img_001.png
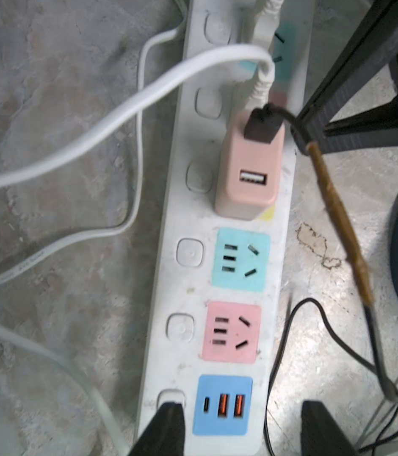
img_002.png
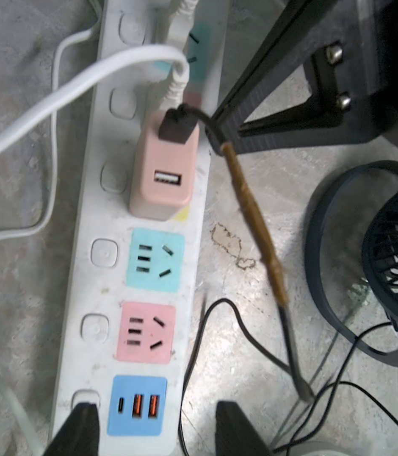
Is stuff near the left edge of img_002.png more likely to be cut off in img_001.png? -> no
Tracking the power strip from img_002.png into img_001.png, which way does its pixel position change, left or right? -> right
